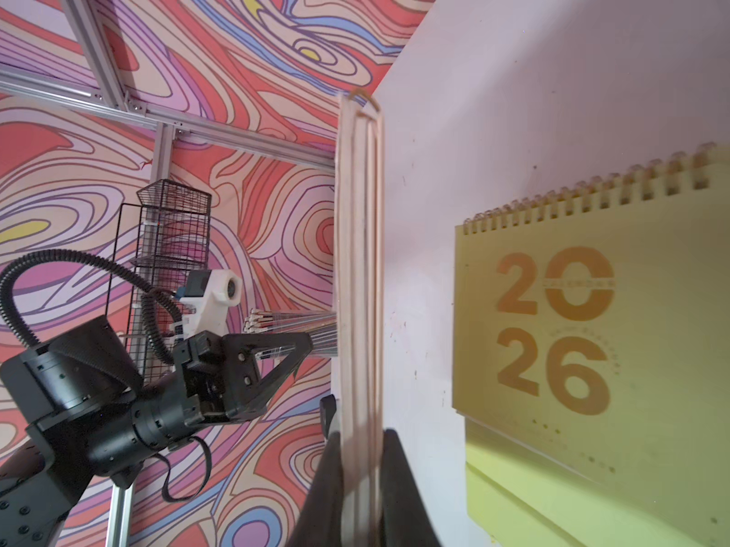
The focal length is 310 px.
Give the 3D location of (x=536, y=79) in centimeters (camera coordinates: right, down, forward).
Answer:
(15.3, -16.2, 27.2)

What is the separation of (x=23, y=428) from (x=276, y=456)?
430 millimetres

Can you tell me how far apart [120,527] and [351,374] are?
736 millimetres

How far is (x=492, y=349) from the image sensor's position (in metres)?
0.20

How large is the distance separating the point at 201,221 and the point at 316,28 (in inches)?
16.27

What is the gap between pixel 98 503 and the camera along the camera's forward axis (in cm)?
54.1

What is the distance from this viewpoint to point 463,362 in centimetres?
23.2

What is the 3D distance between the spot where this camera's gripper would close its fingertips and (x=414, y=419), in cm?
33.5

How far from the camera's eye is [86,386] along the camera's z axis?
9.75 inches

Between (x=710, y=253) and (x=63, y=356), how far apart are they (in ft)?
1.29

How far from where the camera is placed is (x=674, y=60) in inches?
7.27

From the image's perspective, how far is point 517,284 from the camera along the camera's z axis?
189mm

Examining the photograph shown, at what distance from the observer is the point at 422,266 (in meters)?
0.41

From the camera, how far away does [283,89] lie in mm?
612

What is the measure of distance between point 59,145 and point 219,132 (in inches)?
11.40

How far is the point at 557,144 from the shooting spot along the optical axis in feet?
0.81

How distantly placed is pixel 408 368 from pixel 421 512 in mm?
369

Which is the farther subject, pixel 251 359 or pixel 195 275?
pixel 195 275

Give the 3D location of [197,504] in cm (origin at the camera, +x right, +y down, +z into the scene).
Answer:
(-32.9, 42.6, 60.6)

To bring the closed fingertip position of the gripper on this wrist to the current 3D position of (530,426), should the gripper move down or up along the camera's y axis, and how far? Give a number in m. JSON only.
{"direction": "down", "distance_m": 0.033}

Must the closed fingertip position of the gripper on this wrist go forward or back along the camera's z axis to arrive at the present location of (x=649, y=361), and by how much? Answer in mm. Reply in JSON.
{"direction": "forward", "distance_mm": 32}

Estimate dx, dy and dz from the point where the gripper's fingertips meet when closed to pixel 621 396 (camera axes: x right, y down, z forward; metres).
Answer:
(0.113, 0.001, 0.040)

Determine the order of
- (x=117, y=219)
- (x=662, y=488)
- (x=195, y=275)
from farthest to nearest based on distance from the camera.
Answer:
(x=117, y=219), (x=195, y=275), (x=662, y=488)

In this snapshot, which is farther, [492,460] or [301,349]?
[301,349]

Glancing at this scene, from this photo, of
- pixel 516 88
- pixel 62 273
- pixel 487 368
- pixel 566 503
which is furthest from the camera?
pixel 62 273

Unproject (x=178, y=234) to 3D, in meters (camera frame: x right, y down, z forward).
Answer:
(-0.389, -0.075, 0.643)

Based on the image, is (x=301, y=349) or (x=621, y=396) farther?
(x=301, y=349)
